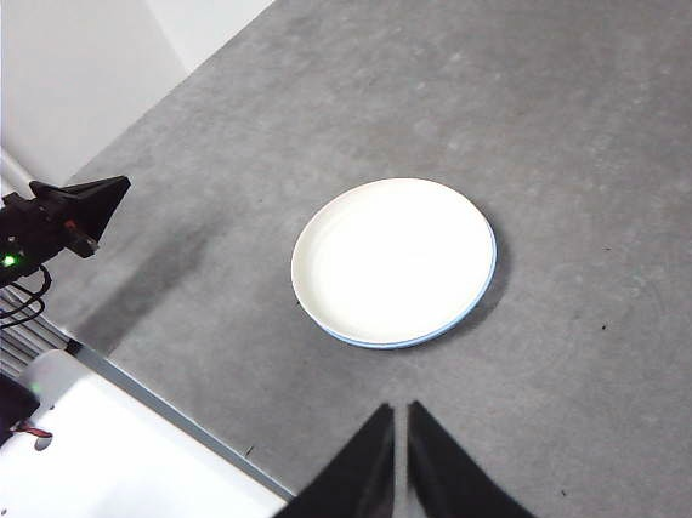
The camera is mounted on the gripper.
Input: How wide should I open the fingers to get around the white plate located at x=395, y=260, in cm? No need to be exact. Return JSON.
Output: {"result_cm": 20}
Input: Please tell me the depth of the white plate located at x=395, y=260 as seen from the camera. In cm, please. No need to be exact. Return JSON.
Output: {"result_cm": 56}
